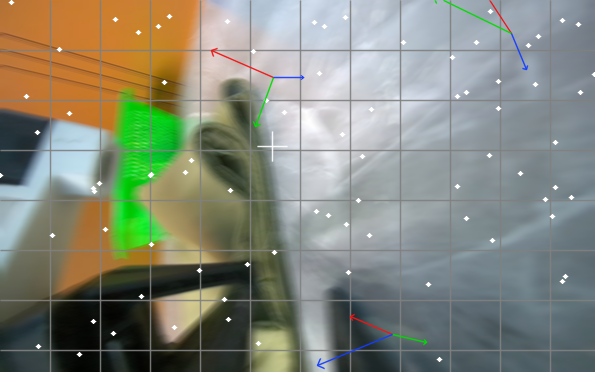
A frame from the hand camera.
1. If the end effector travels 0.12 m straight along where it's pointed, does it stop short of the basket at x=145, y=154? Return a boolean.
True
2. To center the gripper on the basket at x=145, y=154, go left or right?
Left
